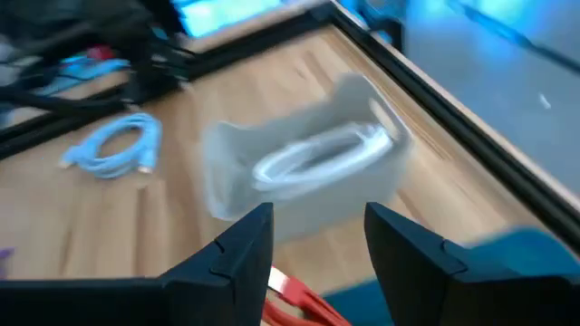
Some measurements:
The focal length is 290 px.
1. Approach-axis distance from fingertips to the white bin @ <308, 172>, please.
Around 0.133 meters forward.
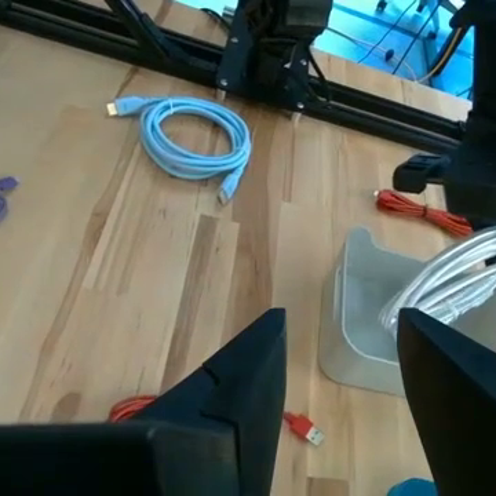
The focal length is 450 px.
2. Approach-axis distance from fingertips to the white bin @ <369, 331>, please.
Around 0.311 meters forward.
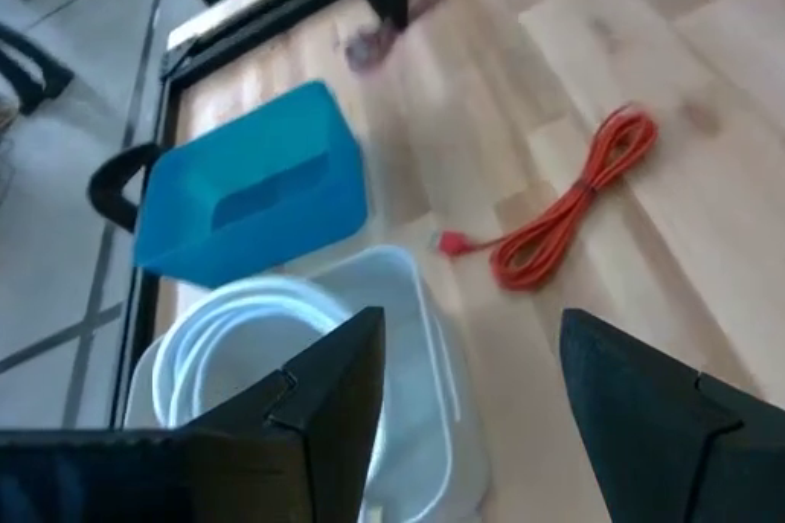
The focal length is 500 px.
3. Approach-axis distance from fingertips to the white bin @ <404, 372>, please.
Around 0.184 meters forward.
